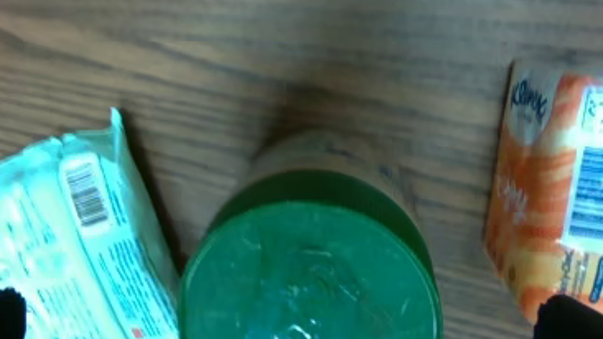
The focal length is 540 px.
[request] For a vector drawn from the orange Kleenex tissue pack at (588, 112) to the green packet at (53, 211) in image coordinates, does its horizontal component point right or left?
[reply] Left.
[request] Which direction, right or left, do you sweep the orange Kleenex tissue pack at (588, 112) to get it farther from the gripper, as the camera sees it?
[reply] Right.
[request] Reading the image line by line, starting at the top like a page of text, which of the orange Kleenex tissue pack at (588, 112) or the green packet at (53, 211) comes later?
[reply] The green packet.
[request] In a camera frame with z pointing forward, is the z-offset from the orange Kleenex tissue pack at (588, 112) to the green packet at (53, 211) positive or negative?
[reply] Positive.
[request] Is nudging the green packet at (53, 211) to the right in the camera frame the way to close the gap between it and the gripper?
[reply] Yes.
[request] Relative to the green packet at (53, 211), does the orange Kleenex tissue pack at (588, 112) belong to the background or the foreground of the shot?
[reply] The foreground.
